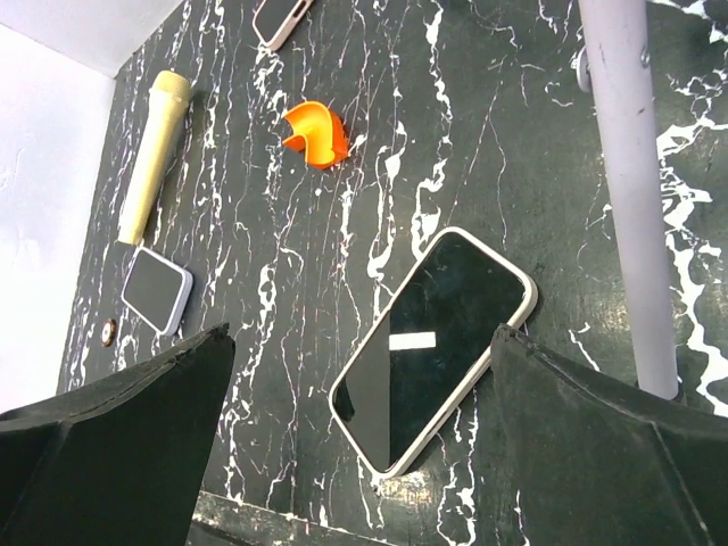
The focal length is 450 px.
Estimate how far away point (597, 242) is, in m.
0.227
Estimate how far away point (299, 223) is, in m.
0.391
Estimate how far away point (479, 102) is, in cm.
29.3
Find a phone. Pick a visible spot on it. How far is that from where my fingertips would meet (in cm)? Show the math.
Where the fingertips would meet: pixel (360, 336), depth ~ 14.9 cm
Phone: pixel (423, 355), depth ~ 26.7 cm
Ahead = object depth - fingertip depth = 26.7 - 14.9 = 11.8 cm
Right of the fingertips ~ 3.7 cm
Down from the fingertips ~ 2.7 cm
Total distance = sqrt(ahead**2 + right**2 + down**2) = sqrt(11.8**2 + 3.7**2 + 2.7**2) = 12.7 cm
